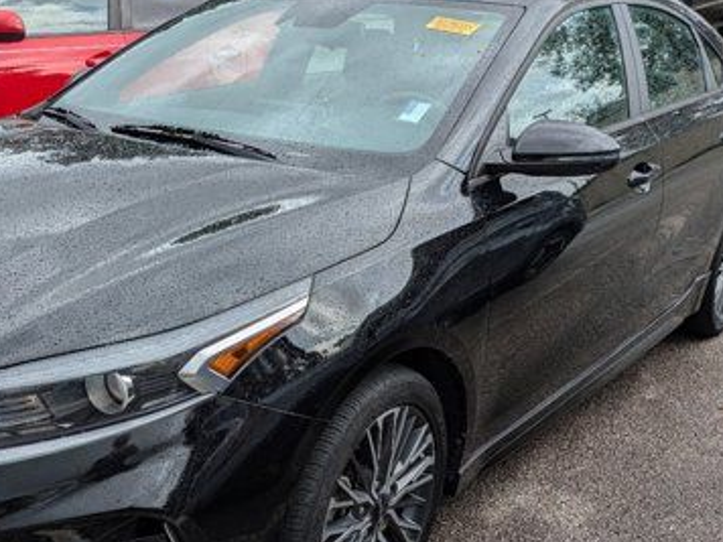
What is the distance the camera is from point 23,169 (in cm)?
271

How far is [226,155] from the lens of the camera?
278cm

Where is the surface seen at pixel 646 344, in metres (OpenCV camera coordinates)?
(1.07, 0.28, 3.89)

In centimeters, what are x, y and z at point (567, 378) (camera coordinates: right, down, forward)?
(66, 35, 330)

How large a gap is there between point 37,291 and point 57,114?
145 cm

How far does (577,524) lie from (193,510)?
1630 mm

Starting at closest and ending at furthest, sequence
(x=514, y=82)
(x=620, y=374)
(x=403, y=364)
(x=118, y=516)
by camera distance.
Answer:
(x=118, y=516), (x=403, y=364), (x=514, y=82), (x=620, y=374)

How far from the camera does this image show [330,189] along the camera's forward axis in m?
2.54

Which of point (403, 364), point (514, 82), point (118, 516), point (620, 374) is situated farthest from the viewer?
point (620, 374)

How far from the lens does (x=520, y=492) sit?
331cm

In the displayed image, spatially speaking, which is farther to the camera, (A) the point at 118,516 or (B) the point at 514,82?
(B) the point at 514,82

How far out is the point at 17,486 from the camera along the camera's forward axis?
178 cm

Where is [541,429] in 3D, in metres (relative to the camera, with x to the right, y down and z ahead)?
(0.58, 0.52, 3.30)

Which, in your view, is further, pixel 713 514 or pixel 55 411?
pixel 713 514

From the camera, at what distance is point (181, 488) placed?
1.87 m

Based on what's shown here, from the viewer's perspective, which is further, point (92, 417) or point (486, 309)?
point (486, 309)

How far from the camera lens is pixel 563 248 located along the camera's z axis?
3.02 metres

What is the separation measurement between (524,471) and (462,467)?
0.70 m

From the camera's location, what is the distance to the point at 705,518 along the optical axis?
3.23 metres

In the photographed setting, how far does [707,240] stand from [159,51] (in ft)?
7.68

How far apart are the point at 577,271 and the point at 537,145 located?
562 mm

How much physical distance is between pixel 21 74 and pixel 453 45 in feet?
9.53

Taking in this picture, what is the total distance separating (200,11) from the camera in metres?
3.78
